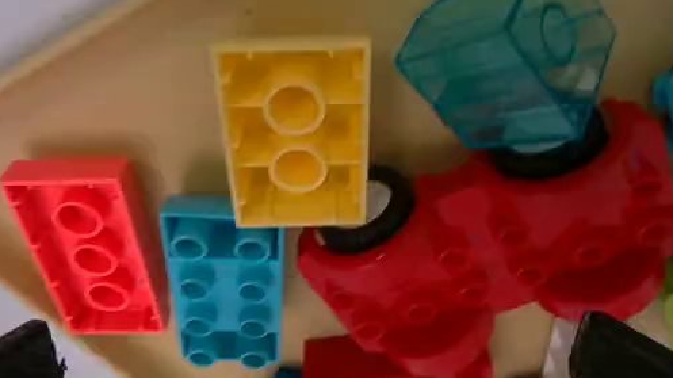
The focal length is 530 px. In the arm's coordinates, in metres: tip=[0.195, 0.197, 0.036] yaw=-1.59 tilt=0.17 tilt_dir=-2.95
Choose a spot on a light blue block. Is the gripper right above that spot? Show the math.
Light blue block: pixel (226, 285)
Going straight down, the gripper lands at: (308, 194)
Offset right in the picture ≈ -0.023 m
Offset up in the picture ≈ -0.035 m
Picture right, in the arm's axes = (cos(yaw), sin(yaw)) = (cos(-1.59), sin(-1.59)) = (-0.019, -1.000)
Picture up, in the arm's axes = (-sin(yaw), cos(yaw)) = (1.000, -0.019)
Move = offset right · picture right + offset up · picture up = -0.023 · (-0.019, -1.000) + (-0.035) · (1.000, -0.019) = (-0.035, 0.024) m
New position = tip + move = (0.195, 0.197) + (-0.035, 0.024) = (0.160, 0.221) m
Distance to move = √((-0.035)² + 0.024²) = 0.042 m
Lined up (within 0.02 m)? 0.042 ≥ 0.02, so no
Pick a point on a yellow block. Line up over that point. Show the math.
Yellow block: pixel (348, 134)
Going straight down, the gripper lands at: (308, 194)
Offset right in the picture ≈ 0.010 m
Offset up in the picture ≈ 0.014 m
Picture right, in the arm's axes = (cos(yaw), sin(yaw)) = (cos(-1.59), sin(-1.59)) = (-0.019, -1.000)
Picture up, in the arm's axes = (-sin(yaw), cos(yaw)) = (1.000, -0.019)
Move = offset right · picture right + offset up · picture up = 0.010 · (-0.019, -1.000) + 0.014 · (1.000, -0.019) = (0.014, -0.010) m
New position = tip + move = (0.195, 0.197) + (0.014, -0.010) = (0.209, 0.187) m
Distance to move = √(0.014² + (-0.010)²) = 0.017 m
Lined up already (within 0.02 m)? 0.017 < 0.02, so yes
